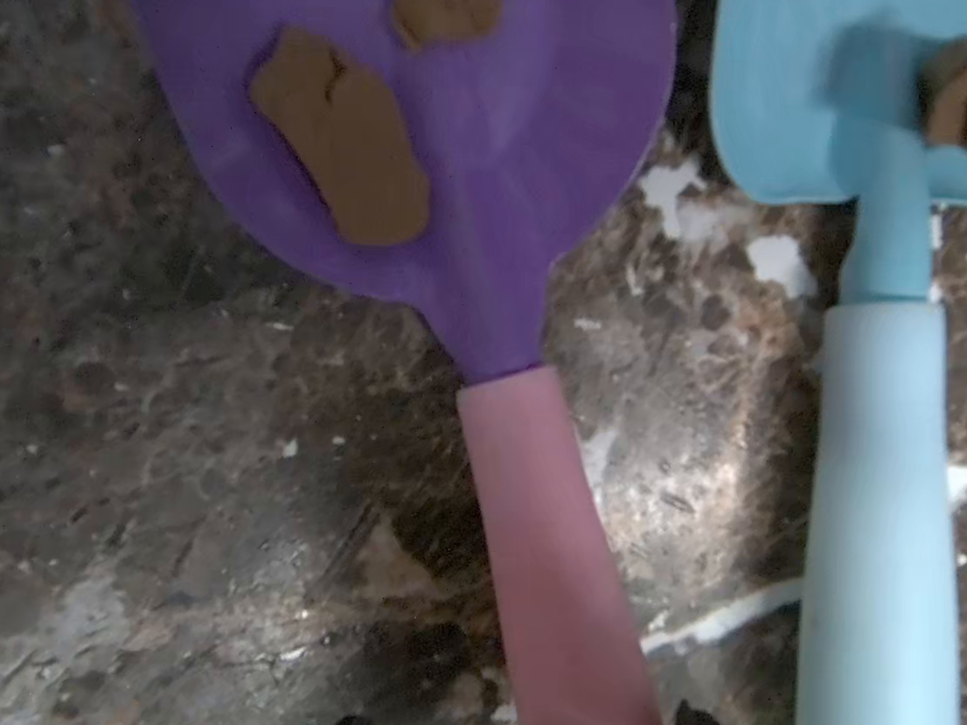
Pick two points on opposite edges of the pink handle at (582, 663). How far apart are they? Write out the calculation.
Actual size ~ 2.0 cm
Opposite edges: (509, 679), (641, 651)
Apparent size = sqrt((641 - 509)**2 + (679 - 651)**2) = 135 px
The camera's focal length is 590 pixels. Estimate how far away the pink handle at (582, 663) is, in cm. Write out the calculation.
Distance = focal length * actual size / apparent size = 590 * 2.0 / 135 = 8.7 cm
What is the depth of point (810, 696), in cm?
10.2
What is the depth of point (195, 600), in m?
0.105
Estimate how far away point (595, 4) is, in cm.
8.8
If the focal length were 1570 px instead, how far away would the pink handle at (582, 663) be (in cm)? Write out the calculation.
Distance = focal length * actual size / apparent size = 1570 * 2.0 / 135 = 23.3 cm
